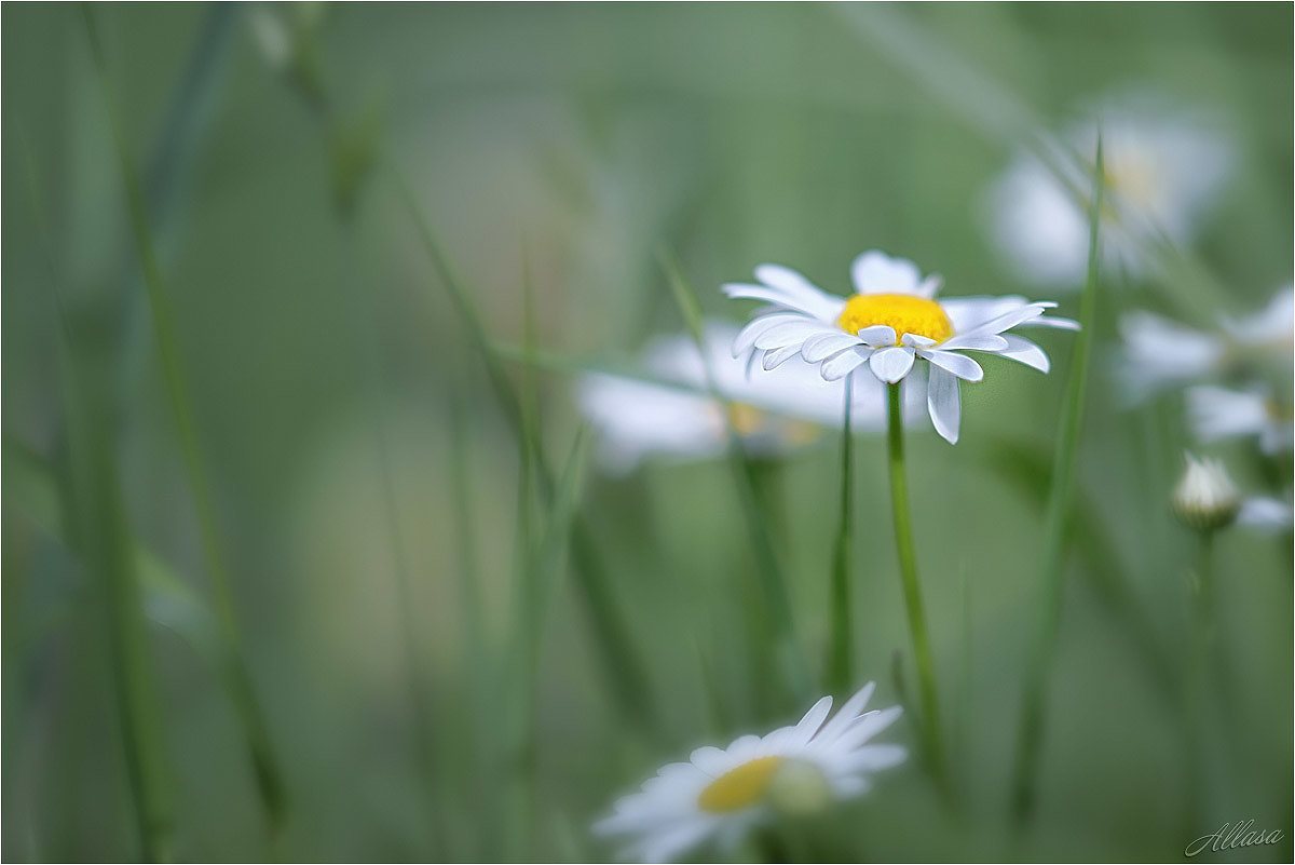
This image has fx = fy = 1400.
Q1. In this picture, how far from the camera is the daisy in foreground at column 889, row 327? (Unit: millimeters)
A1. 159 millimeters

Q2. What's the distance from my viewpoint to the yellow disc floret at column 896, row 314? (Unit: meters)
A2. 0.165 meters

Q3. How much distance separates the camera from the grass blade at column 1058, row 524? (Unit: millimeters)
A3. 165 millimeters

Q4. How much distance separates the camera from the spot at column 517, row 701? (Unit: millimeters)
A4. 176 millimeters

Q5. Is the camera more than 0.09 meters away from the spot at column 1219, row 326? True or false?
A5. true

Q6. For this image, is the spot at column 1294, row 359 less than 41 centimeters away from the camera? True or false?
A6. true

